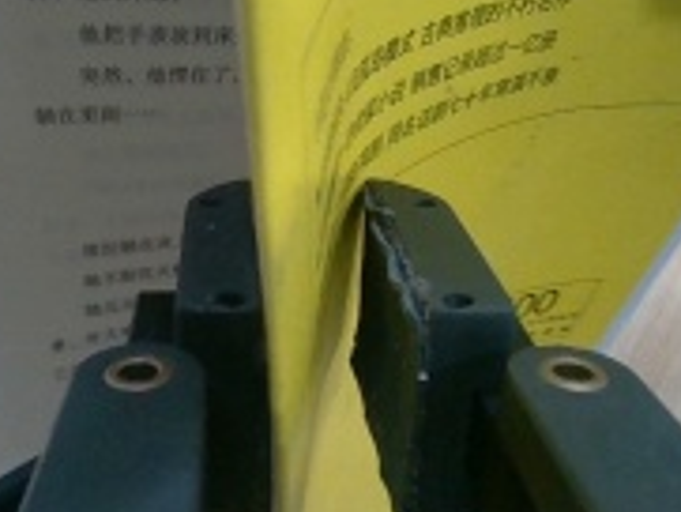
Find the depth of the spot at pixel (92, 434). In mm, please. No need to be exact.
Seen from the camera, the spot at pixel (92, 434) lies at a depth of 65 millimeters.
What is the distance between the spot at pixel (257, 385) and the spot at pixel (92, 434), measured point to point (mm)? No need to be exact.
A string stretched from the spot at pixel (257, 385) to the spot at pixel (92, 434) would measure 21 millimeters.
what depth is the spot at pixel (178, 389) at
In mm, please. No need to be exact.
The depth at the spot at pixel (178, 389) is 72 millimeters.
